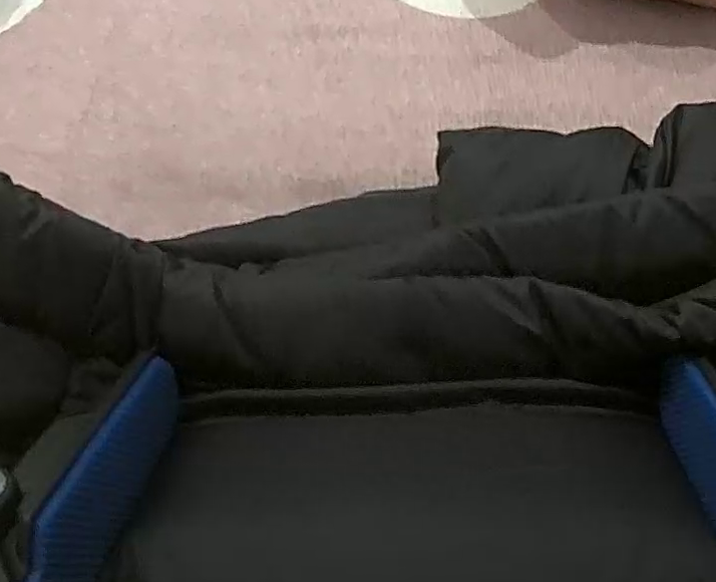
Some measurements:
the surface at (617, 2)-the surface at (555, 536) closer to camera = the surface at (555, 536)
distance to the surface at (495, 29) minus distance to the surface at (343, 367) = 3.5 in
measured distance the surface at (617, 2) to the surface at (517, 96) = 3.2 in
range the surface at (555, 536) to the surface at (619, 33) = 7.4 in
